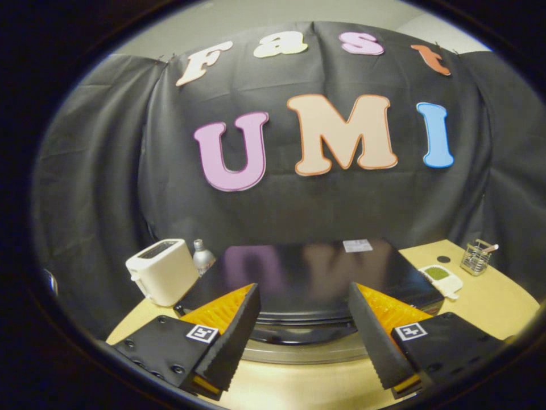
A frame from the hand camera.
Input: Depth reading at the white sticker at x=358, y=245?
Options: 643 millimeters | 303 millimeters | 67 millimeters | 143 millimeters
Output: 303 millimeters
Input: Say whether the grey bottle at x=203, y=256 is located less than 1000 millimeters from the camera that shot this.
Options: Yes | No
Output: Yes
Input: For this image, determine the depth of the spot at x=339, y=287.
Options: 199 millimeters | 48 millimeters | 97 millimeters
Output: 199 millimeters
Input: how far the white toaster at x=161, y=272 from the grey bottle at x=203, y=256
Options: 608 millimeters | 246 millimeters | 156 millimeters | 387 millimeters
Output: 156 millimeters
